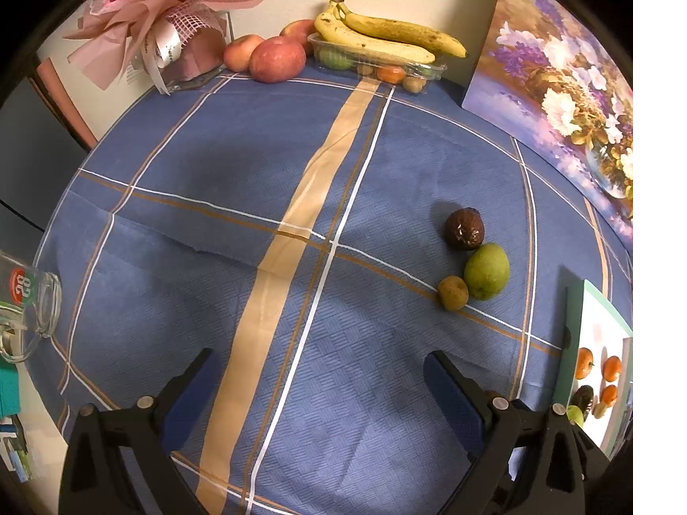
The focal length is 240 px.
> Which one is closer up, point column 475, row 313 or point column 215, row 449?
point column 215, row 449
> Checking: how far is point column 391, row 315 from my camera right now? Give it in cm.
16.2
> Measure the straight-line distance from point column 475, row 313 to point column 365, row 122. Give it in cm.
21.2
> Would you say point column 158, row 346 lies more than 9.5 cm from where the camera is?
Yes
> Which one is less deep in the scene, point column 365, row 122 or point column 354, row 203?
point column 354, row 203
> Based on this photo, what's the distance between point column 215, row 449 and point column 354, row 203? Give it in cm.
21.8
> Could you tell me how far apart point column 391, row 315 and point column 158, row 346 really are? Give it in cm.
17.8
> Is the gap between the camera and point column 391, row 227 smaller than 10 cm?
No
